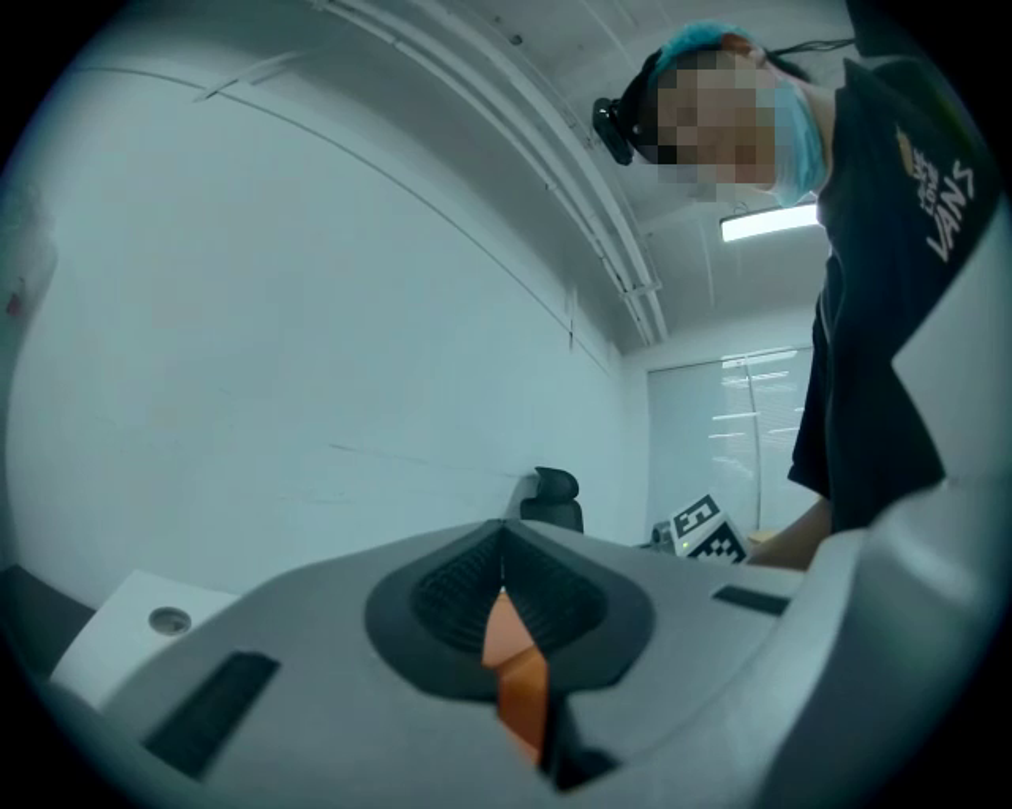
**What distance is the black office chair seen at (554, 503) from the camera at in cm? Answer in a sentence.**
In this image, the depth of the black office chair seen at (554, 503) is roughly 112.9 cm.

